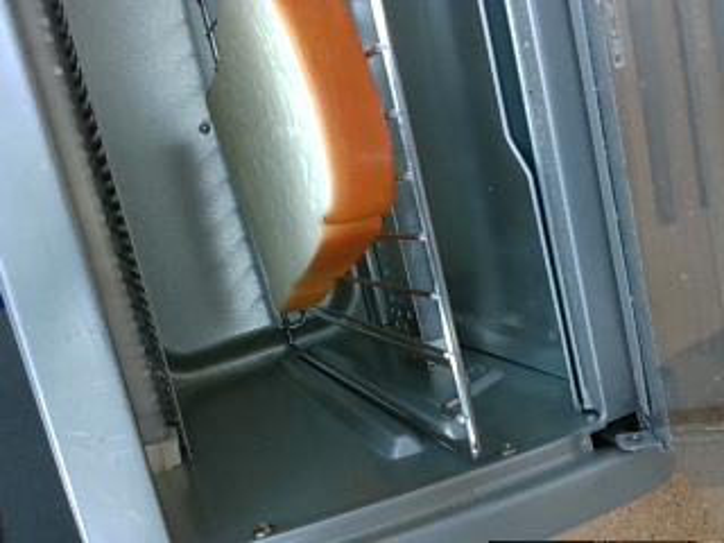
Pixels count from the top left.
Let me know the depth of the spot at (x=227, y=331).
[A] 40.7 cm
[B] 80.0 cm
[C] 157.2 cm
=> A
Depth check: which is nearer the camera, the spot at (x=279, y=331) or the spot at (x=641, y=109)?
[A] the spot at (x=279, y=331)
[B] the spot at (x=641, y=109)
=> B
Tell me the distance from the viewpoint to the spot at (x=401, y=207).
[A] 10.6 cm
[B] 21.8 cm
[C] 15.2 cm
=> B
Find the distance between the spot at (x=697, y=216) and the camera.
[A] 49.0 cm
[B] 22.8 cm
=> B
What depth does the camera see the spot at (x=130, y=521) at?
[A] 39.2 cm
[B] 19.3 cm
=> B
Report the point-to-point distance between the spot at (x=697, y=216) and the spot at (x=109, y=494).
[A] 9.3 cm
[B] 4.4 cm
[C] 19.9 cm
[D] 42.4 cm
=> C
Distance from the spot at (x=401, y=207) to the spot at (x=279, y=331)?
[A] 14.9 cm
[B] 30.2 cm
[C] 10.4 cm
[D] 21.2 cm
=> D
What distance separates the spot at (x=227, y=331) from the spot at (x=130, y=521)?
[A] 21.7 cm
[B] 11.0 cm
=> A
